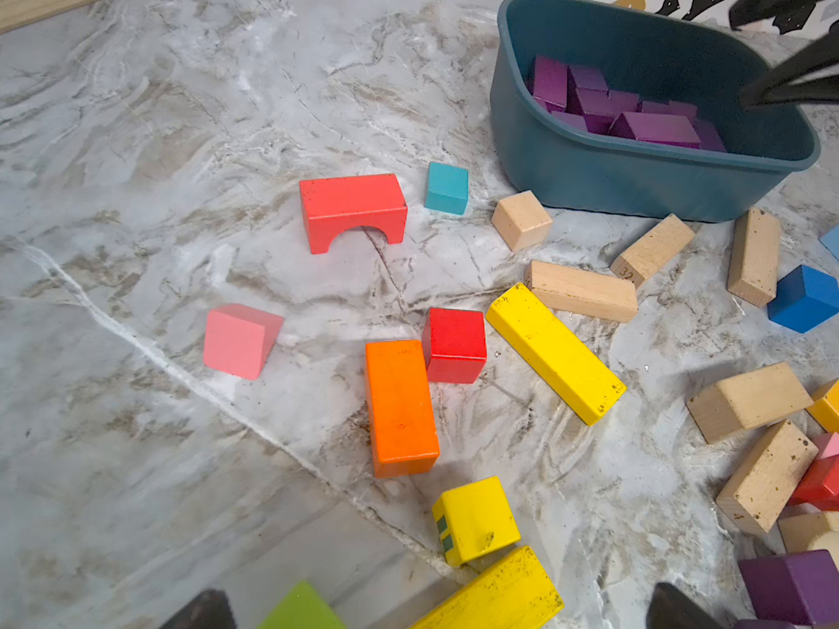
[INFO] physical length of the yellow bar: 8.5cm
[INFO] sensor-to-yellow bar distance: 23.9cm
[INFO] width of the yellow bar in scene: 3.1cm
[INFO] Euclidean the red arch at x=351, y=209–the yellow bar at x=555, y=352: 13.7cm
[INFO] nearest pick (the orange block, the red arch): The orange block
